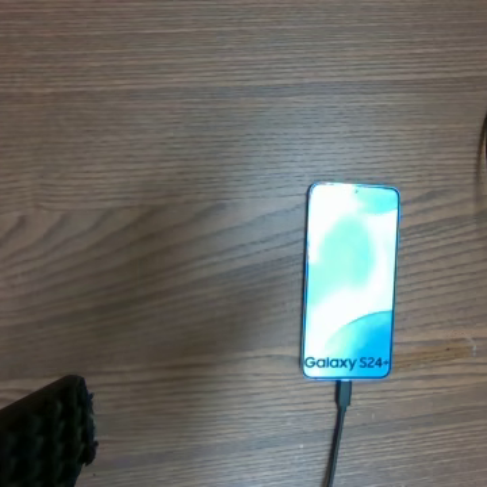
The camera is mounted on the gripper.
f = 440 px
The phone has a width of 0.074 meters.
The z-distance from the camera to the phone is 0.353 meters.
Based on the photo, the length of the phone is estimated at 0.157 meters.
